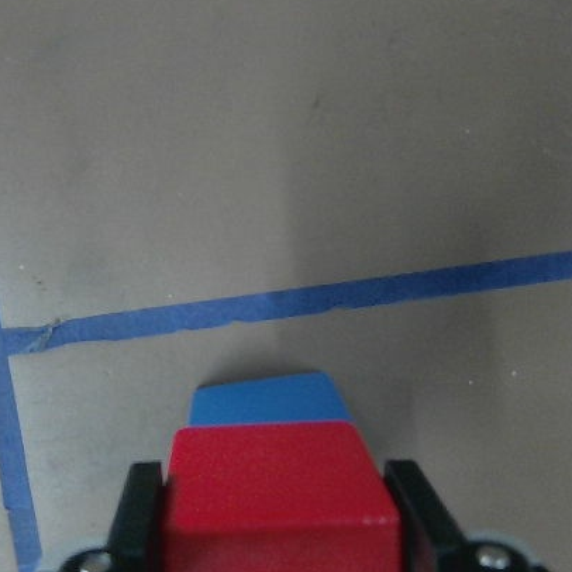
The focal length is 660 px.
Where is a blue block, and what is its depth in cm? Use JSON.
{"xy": [300, 398], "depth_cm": 21.2}
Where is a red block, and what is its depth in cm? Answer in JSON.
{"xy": [282, 510], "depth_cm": 13.6}
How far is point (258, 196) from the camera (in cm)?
22.2
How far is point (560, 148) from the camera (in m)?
0.22
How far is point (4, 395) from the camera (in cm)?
23.3
